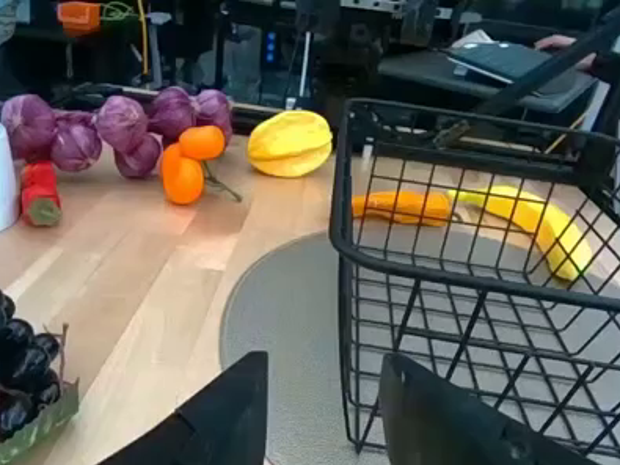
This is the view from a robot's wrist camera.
(1) If this image were projected onto a see-through screen, is the red pepper at [41, 197] on the left or right for viewers behind the screen?
Solution: Right.
(2) If every pixel's x were replaced by width minus x, which side would the red pepper at [41, 197] land on, left or right?
Solution: Right.
(3) Suppose the fruit at [407, 206] were carried across to the other side of the gripper. Would the gripper then be to the right of it, as the camera sees it?
Solution: Yes.
